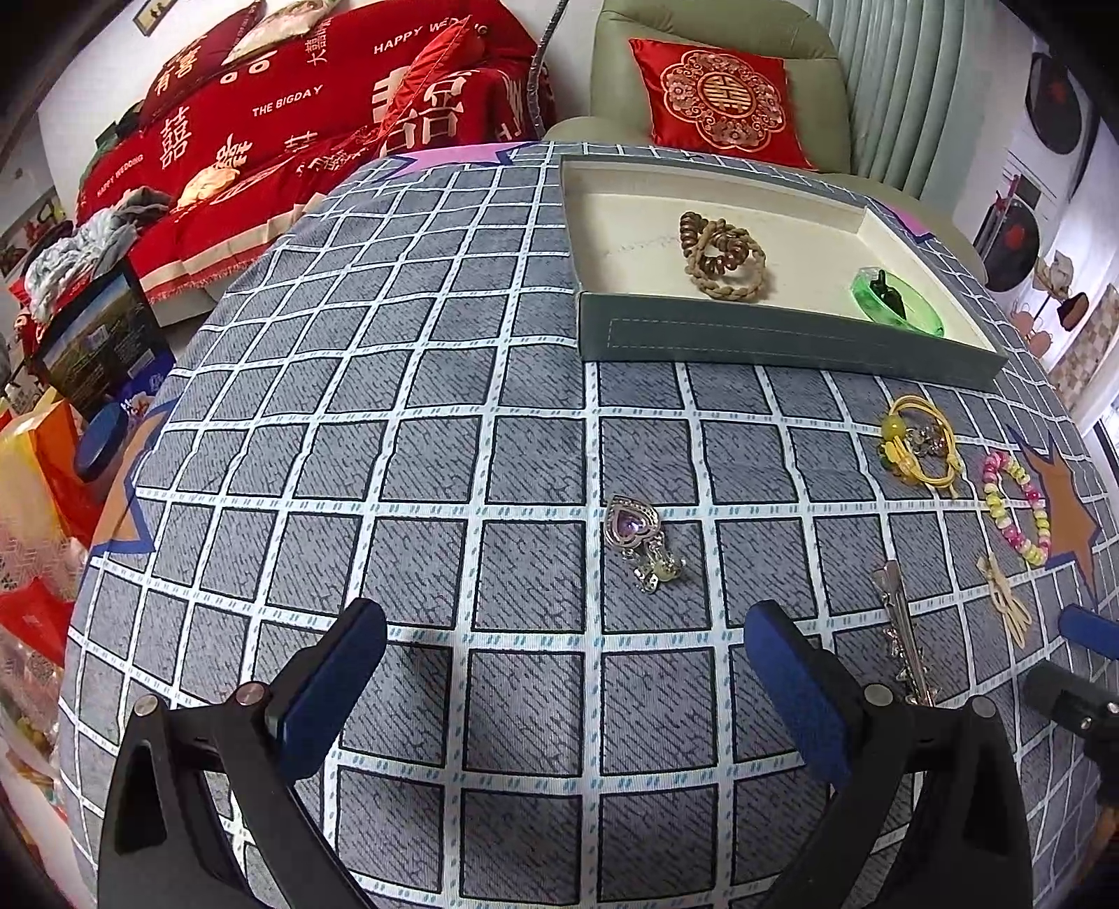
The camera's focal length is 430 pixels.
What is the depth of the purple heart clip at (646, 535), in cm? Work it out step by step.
Real size ≈ 1.5 cm
Endpoints: (621, 552), (661, 526)
Apparent size = sqrt((661 - 621)^2 + (552 - 526)^2) = 48 px
Depth = focal length * real size / apparent size = 430 * 1.5 / 48 = 13.4 cm
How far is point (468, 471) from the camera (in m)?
0.150
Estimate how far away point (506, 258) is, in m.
0.229
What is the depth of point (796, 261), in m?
0.239
